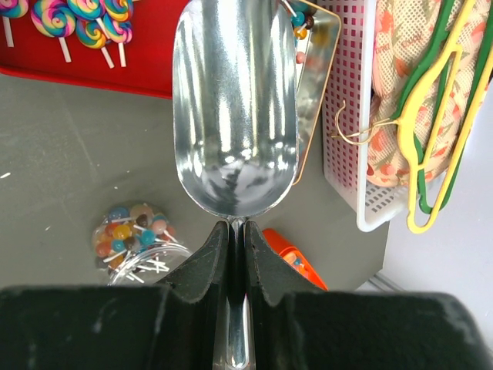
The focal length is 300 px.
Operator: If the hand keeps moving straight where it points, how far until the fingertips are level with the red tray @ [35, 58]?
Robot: Approx. 0.138 m.
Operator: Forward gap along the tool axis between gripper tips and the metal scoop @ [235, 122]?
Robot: Approx. 0.021 m.
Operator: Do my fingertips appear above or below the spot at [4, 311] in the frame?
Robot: Above.
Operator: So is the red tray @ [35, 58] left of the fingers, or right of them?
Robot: Left.
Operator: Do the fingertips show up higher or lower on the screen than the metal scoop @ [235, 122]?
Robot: Lower.
